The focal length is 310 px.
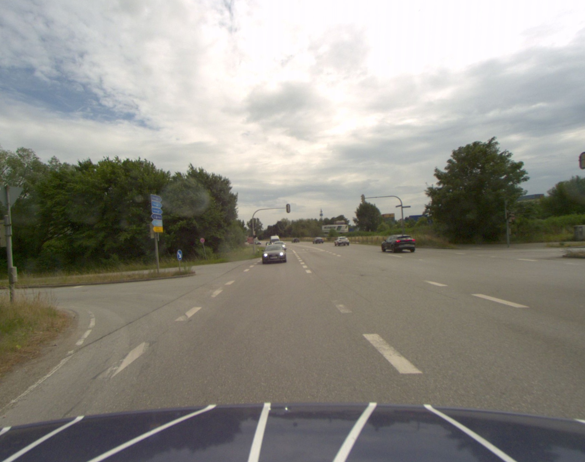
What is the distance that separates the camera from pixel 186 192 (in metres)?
32.5

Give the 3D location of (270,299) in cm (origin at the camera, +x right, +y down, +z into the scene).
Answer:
(-70, 207, 933)

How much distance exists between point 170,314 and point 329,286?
5.27 m

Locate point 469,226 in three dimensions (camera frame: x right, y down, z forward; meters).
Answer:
(18.03, -0.35, 33.96)

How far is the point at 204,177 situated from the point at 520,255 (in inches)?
1166

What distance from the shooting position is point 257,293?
34.1 feet

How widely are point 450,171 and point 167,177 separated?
28.7 m

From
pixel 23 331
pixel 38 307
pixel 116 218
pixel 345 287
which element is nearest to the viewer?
pixel 23 331

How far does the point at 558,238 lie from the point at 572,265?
73.9ft

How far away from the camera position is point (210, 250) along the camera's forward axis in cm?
3090

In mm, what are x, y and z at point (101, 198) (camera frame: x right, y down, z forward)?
(-20918, -3483, 32569)

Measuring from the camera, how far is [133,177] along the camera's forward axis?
28788 millimetres

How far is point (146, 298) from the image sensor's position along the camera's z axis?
10903 millimetres

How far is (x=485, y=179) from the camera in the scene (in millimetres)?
33082

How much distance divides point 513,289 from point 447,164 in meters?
26.8

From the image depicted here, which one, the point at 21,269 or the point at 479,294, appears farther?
the point at 21,269

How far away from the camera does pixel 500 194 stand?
30.6m

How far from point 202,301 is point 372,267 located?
10.00 m

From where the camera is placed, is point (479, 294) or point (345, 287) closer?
point (479, 294)

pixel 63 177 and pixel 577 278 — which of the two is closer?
pixel 577 278

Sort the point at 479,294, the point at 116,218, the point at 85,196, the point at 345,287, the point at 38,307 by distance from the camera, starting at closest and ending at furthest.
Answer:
the point at 38,307 → the point at 479,294 → the point at 345,287 → the point at 116,218 → the point at 85,196

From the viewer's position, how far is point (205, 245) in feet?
110

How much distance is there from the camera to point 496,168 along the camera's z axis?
31.0 metres
